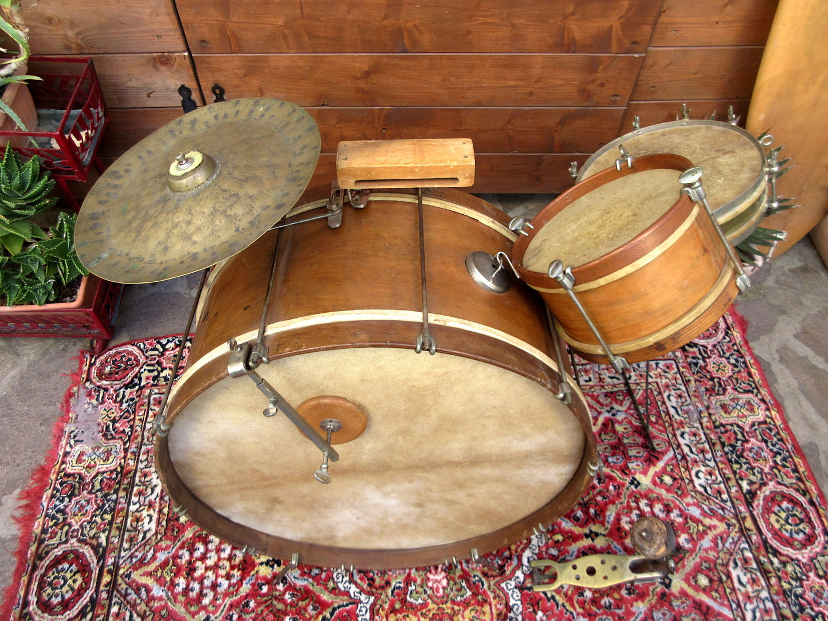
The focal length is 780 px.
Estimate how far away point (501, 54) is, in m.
1.557
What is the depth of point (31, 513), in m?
1.396
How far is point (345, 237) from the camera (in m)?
1.145
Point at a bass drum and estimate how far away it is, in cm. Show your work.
Pixel: (383, 392)
Opposite edges: (168, 412), (575, 388)
Size in the image = √((575 - 168)² + (412 - 388)²) = 408 px
Real size ≈ 60.0 cm
Distance = focal length · real size / size in the image = 780 · 60.0 / 408 = 114.7 cm
